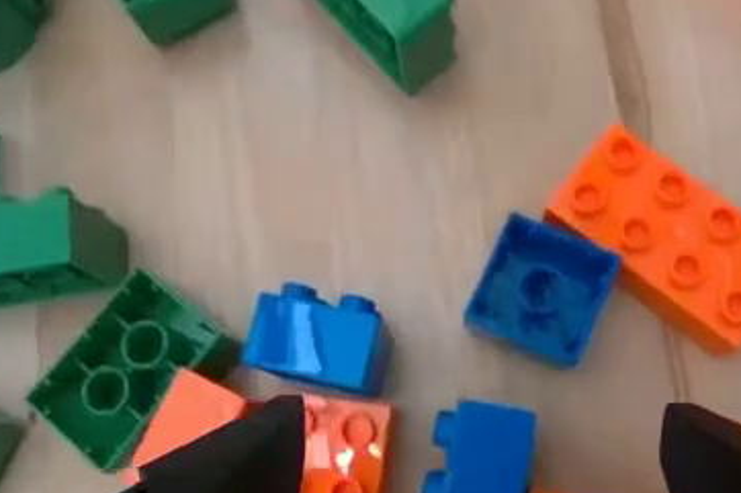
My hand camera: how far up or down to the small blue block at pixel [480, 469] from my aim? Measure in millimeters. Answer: 34 millimeters down
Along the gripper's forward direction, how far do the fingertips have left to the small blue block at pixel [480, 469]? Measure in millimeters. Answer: 43 millimeters
